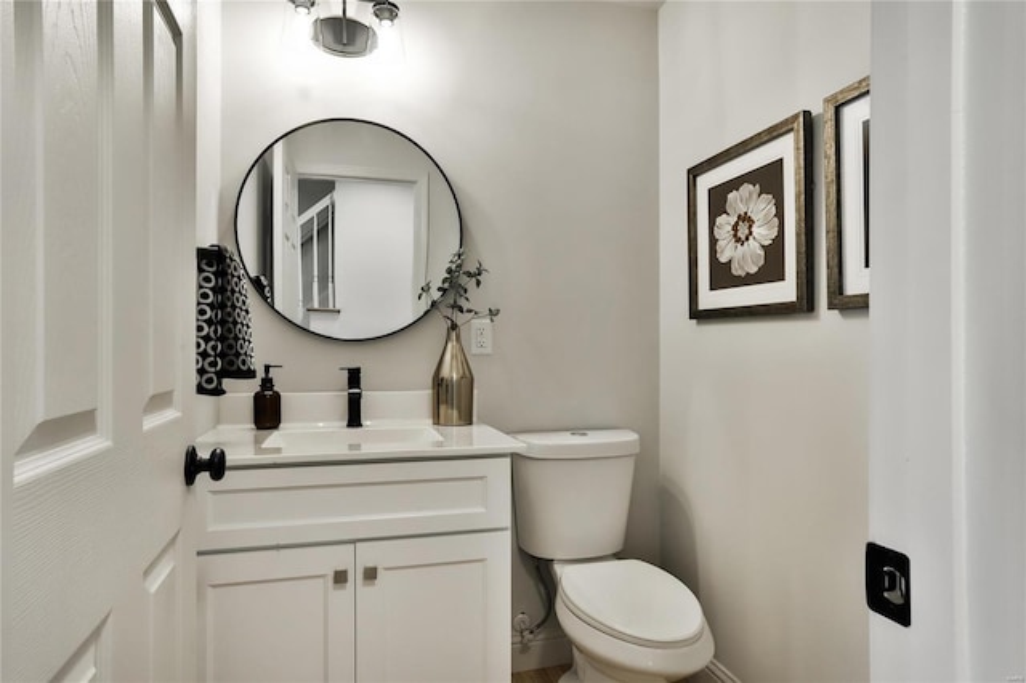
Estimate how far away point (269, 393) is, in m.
1.838
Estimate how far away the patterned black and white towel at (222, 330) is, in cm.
119.0
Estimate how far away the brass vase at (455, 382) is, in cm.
195.4
